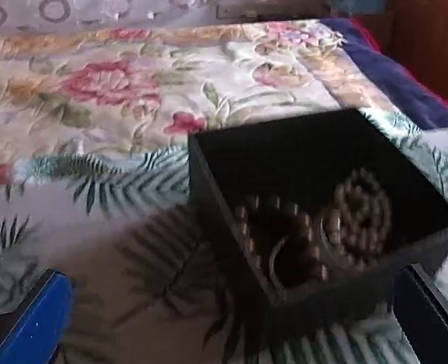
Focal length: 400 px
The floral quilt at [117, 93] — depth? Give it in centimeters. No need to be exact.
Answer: Around 95 centimeters.
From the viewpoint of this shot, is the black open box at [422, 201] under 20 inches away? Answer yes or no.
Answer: yes
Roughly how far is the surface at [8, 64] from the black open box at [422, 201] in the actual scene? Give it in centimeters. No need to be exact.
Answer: I'd say 116 centimeters.
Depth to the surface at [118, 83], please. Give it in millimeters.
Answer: Depth: 993 millimeters.
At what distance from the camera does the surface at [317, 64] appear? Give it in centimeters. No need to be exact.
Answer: Roughly 114 centimeters.
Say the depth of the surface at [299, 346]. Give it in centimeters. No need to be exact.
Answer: The camera is 20 centimeters from the surface at [299, 346].
